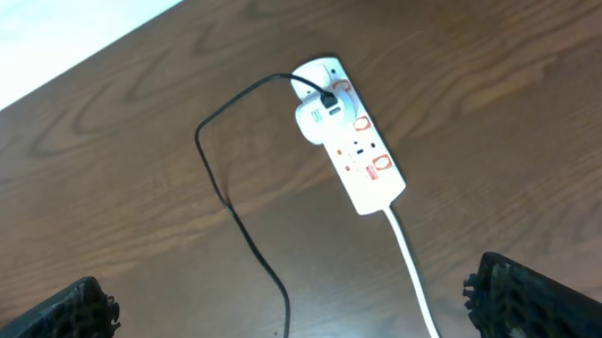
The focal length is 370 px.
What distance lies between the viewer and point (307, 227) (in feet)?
1.562

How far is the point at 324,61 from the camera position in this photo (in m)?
0.475

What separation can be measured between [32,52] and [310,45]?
424mm

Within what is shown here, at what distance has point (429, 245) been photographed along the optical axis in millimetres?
445

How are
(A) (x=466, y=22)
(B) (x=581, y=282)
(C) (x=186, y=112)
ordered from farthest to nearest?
(C) (x=186, y=112)
(A) (x=466, y=22)
(B) (x=581, y=282)

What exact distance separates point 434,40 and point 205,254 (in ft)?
1.357

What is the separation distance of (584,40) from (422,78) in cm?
18.2

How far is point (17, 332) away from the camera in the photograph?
62mm

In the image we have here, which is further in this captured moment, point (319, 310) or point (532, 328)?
point (319, 310)

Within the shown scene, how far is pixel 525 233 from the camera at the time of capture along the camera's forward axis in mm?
429

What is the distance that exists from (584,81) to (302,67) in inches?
12.89

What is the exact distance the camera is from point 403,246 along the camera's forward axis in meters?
0.447

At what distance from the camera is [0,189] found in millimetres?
579

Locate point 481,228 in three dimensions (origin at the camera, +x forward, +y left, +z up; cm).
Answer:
(43.8, -20.7, -6.8)

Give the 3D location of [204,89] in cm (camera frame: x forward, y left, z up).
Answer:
(53.2, 14.2, 11.8)

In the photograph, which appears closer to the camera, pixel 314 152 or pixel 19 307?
pixel 314 152

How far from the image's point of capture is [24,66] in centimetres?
54.4

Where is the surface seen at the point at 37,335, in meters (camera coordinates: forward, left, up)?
(0.066, 0.049, -0.031)

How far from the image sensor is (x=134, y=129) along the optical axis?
54.7cm

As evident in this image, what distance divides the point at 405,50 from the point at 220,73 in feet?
0.847

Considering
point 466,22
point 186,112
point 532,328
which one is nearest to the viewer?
point 532,328

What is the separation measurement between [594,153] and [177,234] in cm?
51.8

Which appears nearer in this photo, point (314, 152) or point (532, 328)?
point (532, 328)
